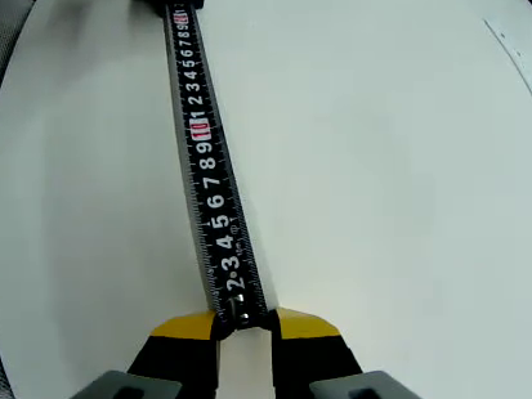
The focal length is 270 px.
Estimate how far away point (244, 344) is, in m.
0.121
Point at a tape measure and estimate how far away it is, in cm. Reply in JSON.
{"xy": [217, 214], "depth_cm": 12.5}
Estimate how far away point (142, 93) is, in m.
0.165
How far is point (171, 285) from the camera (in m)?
0.131
